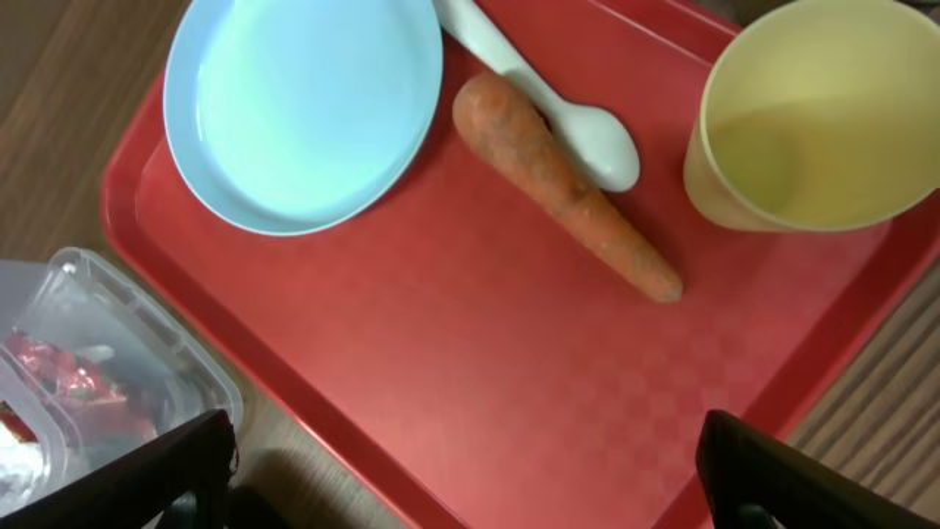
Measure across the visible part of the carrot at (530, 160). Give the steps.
Real span ≈ 13.2 cm
Endpoints: (466, 85), (643, 292)
Span in pixels = √((643 - 466)² + (292 - 85)²) = 272 px
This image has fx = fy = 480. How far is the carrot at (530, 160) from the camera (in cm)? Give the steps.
Distance = focal length · real span / span in pixels = 480 · 13.2 / 272 = 23.3 cm
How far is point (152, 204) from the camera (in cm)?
32.3
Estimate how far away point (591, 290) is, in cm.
24.9
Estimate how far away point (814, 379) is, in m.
0.210
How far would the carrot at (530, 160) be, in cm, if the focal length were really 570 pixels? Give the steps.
Distance = focal length · real span / span in pixels = 570 · 13.2 / 272 = 27.7 cm
